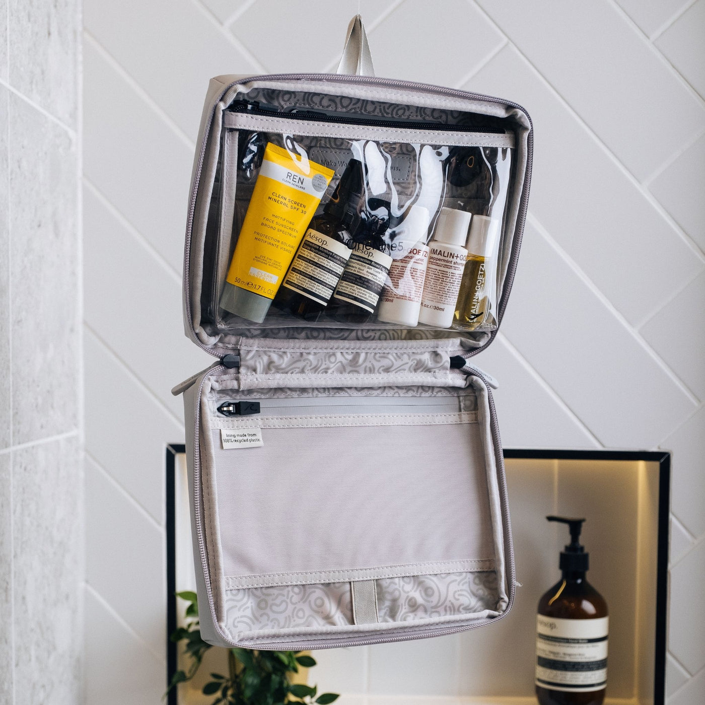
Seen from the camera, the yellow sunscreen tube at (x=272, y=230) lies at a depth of 830 millimetres.
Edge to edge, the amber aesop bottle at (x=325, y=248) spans 38 millimetres.
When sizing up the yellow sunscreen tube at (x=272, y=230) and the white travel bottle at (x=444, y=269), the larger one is the yellow sunscreen tube.
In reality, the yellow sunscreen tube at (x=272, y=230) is 45 millimetres wide.
